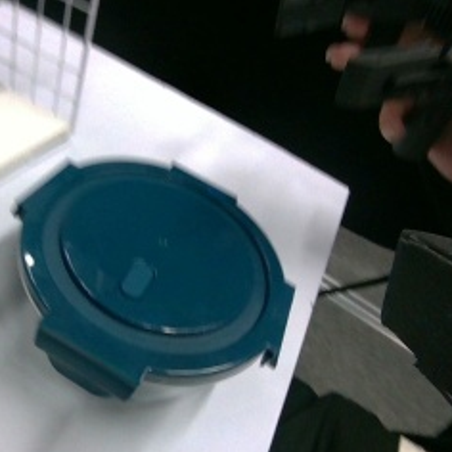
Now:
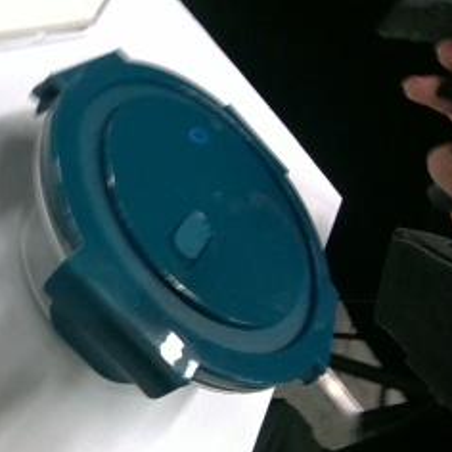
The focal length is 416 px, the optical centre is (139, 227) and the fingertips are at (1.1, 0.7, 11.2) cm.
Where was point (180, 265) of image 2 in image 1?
[130, 303]
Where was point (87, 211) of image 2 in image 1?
[52, 287]
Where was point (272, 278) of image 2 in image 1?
[221, 288]
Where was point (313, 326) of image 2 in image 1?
[265, 316]
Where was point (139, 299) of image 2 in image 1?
[98, 334]
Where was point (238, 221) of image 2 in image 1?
[184, 254]
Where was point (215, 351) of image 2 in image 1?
[172, 360]
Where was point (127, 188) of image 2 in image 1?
[82, 260]
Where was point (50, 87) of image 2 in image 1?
[23, 207]
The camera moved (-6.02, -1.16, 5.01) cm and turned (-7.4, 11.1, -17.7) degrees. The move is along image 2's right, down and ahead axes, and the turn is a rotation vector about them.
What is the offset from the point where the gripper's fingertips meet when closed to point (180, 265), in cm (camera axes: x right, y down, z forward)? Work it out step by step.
Match in image 1: (130, 303)
Lens distortion: small
With the camera's turn undone = (130, 303) rotated by (7.4, -11.1, 17.7) degrees = (35, 232)
Parallax in x = 35 − 180 = -145 px
Pixels from centre = 35 − 139 = -104 px
Depth = (focal length × move right − pixels from centre × move ahead) / parallax = (416 × (-6.02) − (-104) × 5.01) / (-145) = (-2504.32 − (-521.04)) / (-145) = -1983.28 / (-145) = 13.7 cm
Right of the camera = (x − centre x) × depth / focal length = (180 − 139) × 13.7 / 416 = 1.4 cm
Down from the camera = (y − centre y) × depth / focal length = (265 − 227) × 13.7 / 416 = 1.3 cm
From the fingertips = (right, down, depth) − fingertips = (1.4, 1.3, 13.7) − (1.1, 0.7, 11.2) = (0.3, 0.6, 2.5) cm
Between the fingers? no
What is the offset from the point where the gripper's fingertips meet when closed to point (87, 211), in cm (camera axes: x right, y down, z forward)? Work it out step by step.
Match in image 1: (52, 287)
Lens distortion: small
With the camera's turn undone = (52, 287) rotated by (7.4, -11.1, 17.7) degrees = (-42, 192)
Parallax in x = -42 − 87 = -129 px
Pixels from centre = -42 − 139 = -181 px
Depth = (focal length × move right − pixels from centre × move ahead) / parallax = (416 × (-6.02) − (-181) × 5.01) / (-129) = (-2504.32 − (-906.81)) / (-129) = -1597.51 / (-129) = 12.4 cm
Right of the camera = (x − centre x) × depth / focal length = (87 − 139) × 12.4 / 416 = -1.6 cm
Down from the camera = (y − centre y) × depth / focal length = (211 − 227) × 12.4 / 416 = -0.5 cm
From the fingertips = (right, down, depth) − fingertips = (-1.6, -0.5, 12.4) − (1.1, 0.7, 11.2) = (-2.7, -1.2, 1.2) cm
Between the fingers? maybe
